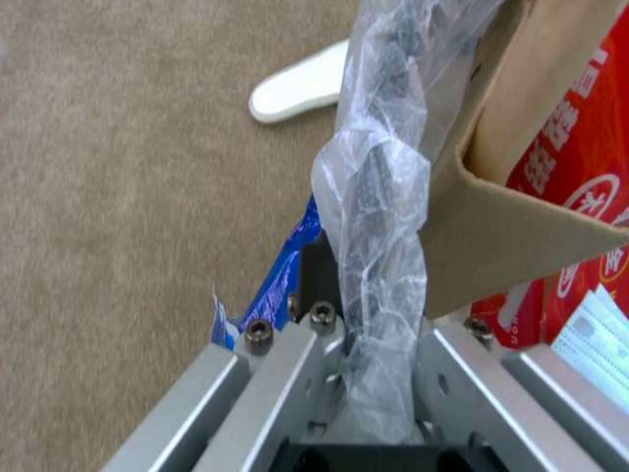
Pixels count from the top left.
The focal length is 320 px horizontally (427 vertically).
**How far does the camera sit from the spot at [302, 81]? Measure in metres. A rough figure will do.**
0.49

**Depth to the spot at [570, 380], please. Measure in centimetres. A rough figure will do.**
7

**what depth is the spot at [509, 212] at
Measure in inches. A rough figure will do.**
4

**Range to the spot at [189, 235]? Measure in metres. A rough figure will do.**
0.42

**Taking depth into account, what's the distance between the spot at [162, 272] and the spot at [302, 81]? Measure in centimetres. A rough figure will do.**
29

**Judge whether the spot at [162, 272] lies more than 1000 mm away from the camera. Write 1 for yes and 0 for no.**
0

